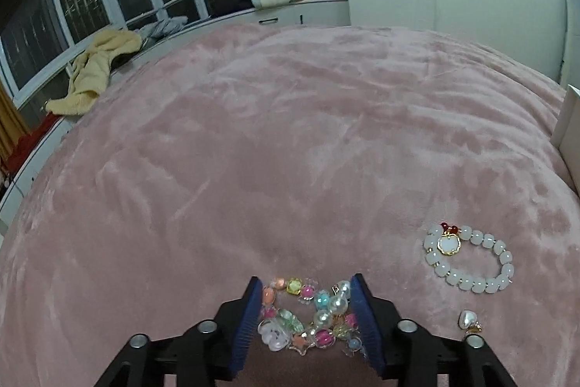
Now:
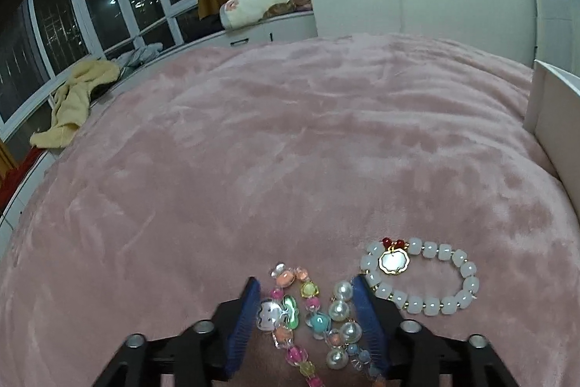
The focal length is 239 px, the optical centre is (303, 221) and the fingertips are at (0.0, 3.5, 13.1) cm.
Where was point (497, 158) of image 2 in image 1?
[529, 167]
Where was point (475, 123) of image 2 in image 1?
[512, 132]
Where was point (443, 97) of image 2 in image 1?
[484, 103]
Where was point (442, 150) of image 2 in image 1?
[485, 152]
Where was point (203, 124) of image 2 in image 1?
[256, 97]
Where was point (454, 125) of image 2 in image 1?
[494, 131]
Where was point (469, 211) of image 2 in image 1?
[508, 209]
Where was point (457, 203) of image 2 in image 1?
[498, 201]
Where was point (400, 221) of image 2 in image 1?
[454, 210]
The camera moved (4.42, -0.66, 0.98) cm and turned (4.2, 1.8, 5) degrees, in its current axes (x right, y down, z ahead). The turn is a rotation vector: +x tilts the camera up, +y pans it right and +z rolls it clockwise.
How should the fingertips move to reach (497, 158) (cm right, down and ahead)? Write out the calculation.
Match in image 1: (529, 167)
Lens distortion: too large to triangulate
Estimated depth ~ 15.5 cm
Right of the camera ~ 17.2 cm
Down from the camera ~ -5.6 cm
Offset = (right, down, depth) - fingertips = (17.2, -5.6, 15.5) - (0.0, 3.5, 13.1) = (17.2, -9.1, 2.4) cm
Would closing now pinch that exact spot? no
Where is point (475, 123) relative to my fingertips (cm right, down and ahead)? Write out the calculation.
Match in image 1: (512, 132)
Lens distortion: too large to triangulate
Estimated depth ~ 18.8 cm
Right of the camera ~ 18.2 cm
Down from the camera ~ -10.3 cm
Offset = (right, down, depth) - fingertips = (18.2, -10.3, 18.8) - (0.0, 3.5, 13.1) = (18.2, -13.8, 5.7) cm
Would closing now pinch that exact spot? no
